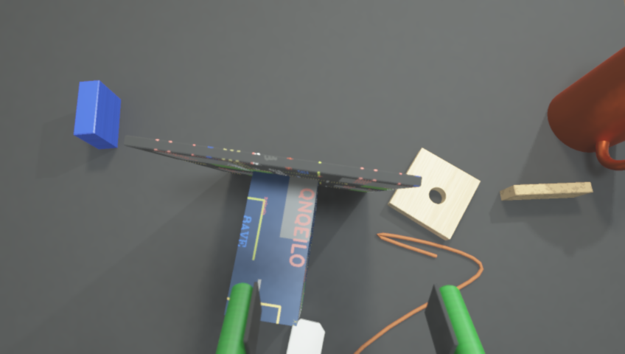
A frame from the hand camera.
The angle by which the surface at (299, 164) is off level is 13°.
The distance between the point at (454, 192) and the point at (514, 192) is 2 inches.
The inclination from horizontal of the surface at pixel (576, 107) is 90°.
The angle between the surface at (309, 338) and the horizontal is 0°.
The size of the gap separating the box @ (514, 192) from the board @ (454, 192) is 1 inch.
